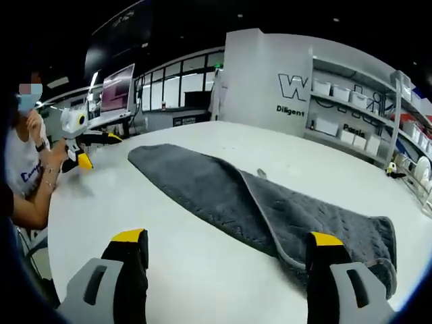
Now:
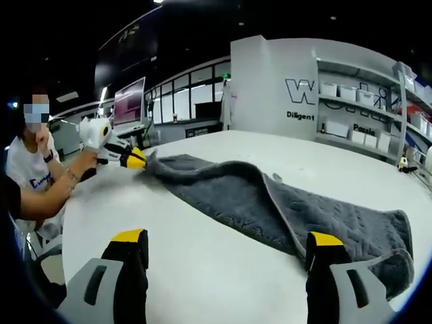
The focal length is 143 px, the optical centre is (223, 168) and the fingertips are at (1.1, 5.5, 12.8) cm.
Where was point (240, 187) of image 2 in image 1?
[222, 183]
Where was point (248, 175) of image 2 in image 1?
[231, 170]
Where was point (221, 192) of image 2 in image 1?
[202, 187]
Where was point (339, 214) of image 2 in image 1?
[323, 216]
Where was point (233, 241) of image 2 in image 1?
[213, 239]
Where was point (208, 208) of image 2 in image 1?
[189, 203]
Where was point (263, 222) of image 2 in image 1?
[244, 221]
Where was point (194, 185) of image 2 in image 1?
[176, 178]
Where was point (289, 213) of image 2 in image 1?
[271, 212]
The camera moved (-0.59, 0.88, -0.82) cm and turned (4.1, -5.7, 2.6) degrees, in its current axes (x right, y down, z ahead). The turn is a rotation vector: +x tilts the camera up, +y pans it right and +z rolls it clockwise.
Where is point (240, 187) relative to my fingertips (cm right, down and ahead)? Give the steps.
Match in image 1: (222, 183)
Lens distortion: small
Without the rotation = (222, 183) rotated by (-4.1, 5.7, -2.6) degrees = (237, 193)
Disparity in y = 193 − 187 = 6 px, too small to triangulate
Depth ≈ 29.5 cm
Right of the camera = (x − centre x) × depth / focal length = (240 − 223) × 29.5 / 143 = 3.5 cm
Down from the camera = (y − centre y) × depth / focal length = (187 − 168) × 29.5 / 143 = 3.9 cm
Offset = (right, down, depth) − fingertips = (3.5, 3.9, 29.5) − (1.1, 5.5, 12.8) = (2.4, -1.6, 16.7) cm
Between the fingers? no
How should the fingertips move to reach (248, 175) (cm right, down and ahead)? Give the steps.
Match in image 1: (231, 170)
Lens distortion: small
Without the rotation = (231, 170) rotated by (-4.1, 5.7, -2.6) degrees = (246, 180)
Disparity in y = 180 − 175 = 5 px, too small to triangulate
Depth ≈ 32.0 cm
Right of the camera ≈ 5.5 cm
Down from the camera ≈ 1.7 cm
Offset = (right, down, depth) − fingertips = (5.5, 1.7, 32.0) − (1.1, 5.5, 12.8) = (4.4, -3.8, 19.2) cm
Between the fingers? no
